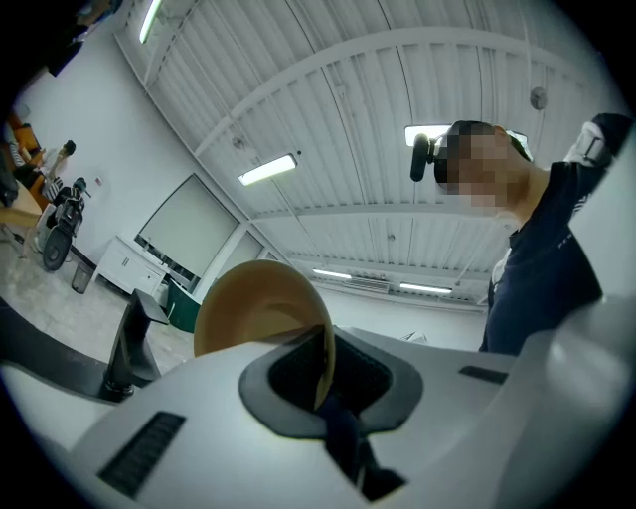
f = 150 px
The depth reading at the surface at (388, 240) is 266cm.
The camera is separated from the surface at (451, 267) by 258cm.
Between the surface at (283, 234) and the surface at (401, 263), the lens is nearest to the surface at (401, 263).
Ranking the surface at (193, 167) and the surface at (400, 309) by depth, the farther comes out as the surface at (400, 309).
